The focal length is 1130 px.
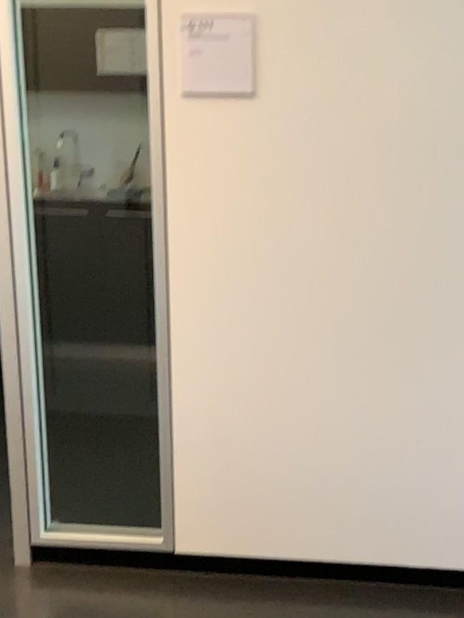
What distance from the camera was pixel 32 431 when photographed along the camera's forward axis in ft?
11.9

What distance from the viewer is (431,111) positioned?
3194 millimetres

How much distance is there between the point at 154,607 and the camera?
134 inches

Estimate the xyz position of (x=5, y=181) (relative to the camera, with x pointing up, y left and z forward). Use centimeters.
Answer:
(38, 67, 345)

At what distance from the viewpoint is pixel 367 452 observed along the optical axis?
3.42 meters

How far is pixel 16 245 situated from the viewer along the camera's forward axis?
347cm

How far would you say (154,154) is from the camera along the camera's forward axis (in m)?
3.38

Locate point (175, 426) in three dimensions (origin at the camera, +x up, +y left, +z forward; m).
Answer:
(-0.37, 0.17, 3.52)

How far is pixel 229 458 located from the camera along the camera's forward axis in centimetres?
351

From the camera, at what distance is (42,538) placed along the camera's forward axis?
370cm

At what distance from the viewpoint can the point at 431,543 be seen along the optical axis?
3446 mm

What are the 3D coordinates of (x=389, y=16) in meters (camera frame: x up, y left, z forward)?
(0.81, -0.44, 3.17)
